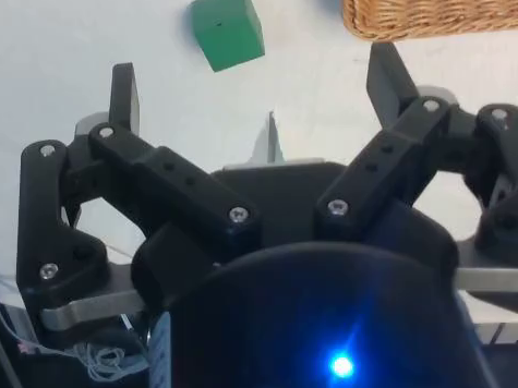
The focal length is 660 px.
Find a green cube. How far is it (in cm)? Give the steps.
Location: (227, 27)
Edge pixels: (196, 40), (258, 16)
Span in the image = √((258 - 196)² + (40 - 16)²) = 66 px
Real span ≈ 6.1 cm
Distance from the camera = focal length × real span / span in the image = 660 × 6.1 / 66 = 61.0 cm
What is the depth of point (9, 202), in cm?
81.7
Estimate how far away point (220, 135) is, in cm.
72.8
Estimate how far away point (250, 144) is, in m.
0.737
